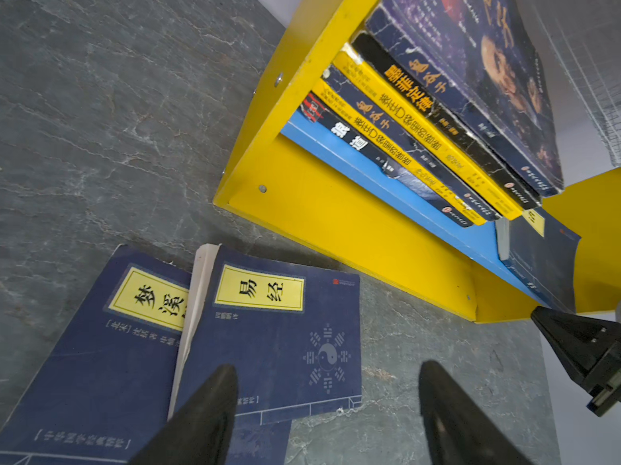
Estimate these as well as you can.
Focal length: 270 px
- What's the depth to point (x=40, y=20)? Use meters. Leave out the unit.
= 0.249
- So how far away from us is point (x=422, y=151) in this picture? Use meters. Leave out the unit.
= 0.198
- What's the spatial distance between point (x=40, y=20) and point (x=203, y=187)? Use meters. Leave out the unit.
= 0.191
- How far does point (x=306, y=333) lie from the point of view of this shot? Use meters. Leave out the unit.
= 0.267
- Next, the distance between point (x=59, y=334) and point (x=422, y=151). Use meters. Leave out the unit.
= 0.287
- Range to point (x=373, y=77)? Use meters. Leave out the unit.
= 0.157
